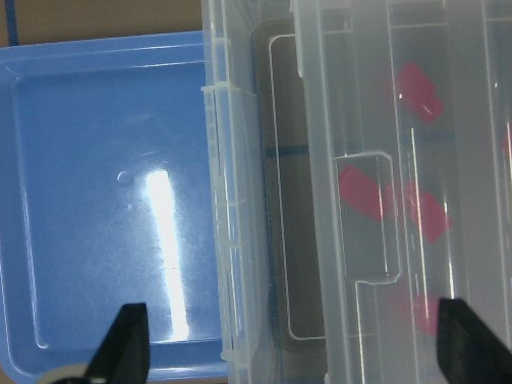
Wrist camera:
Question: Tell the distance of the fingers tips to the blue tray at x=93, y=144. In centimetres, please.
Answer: 37.0 centimetres

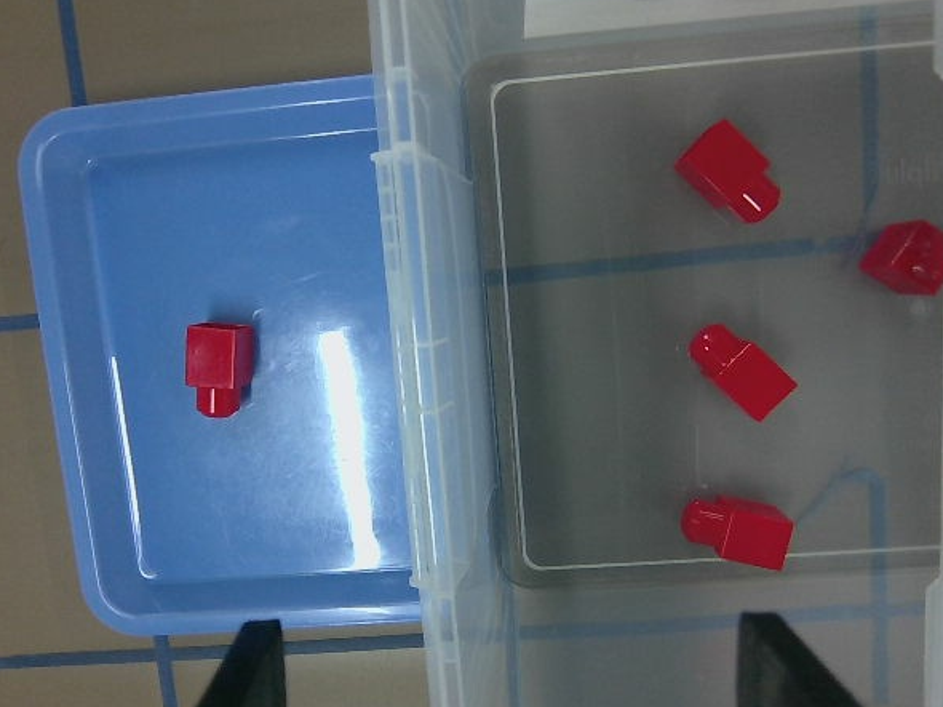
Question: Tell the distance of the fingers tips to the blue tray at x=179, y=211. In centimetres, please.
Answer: 39.6 centimetres

